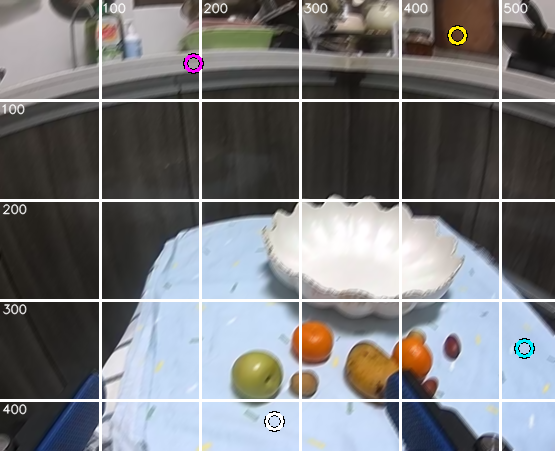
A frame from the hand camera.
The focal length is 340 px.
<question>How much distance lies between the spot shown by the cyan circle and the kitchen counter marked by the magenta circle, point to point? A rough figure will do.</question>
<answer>approx 68 centimeters</answer>
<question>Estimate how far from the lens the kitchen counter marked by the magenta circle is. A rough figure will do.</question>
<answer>56 centimeters from the camera.</answer>
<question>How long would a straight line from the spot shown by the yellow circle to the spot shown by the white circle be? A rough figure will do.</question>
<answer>Around 128 centimeters, point to point.</answer>
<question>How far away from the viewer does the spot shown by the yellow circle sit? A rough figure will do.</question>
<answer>Roughly 96 centimeters.</answer>
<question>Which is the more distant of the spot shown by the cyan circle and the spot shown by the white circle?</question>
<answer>Looks like the spot shown by the cyan circle.</answer>
